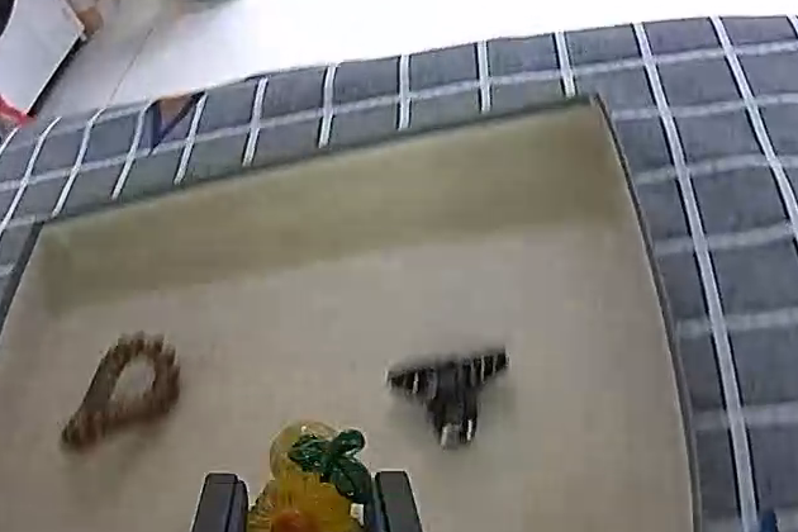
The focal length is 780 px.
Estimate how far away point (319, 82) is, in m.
0.42
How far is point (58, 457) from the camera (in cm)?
33.2
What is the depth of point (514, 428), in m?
0.26
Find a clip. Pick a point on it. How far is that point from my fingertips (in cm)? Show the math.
Where the fingertips would meet: pixel (305, 518), depth ≈ 12.9 cm
Clip: pixel (451, 390), depth ≈ 26.6 cm
Forward = object depth - fingertip depth = 26.6 - 12.9 = 13.7 cm
Right of the fingertips ≈ 5.2 cm
Down from the fingertips ≈ -0.6 cm
Distance = √(forward² + right² + down²) = √(13.7² + 5.2² + (-0.6)²) = 14.7 cm
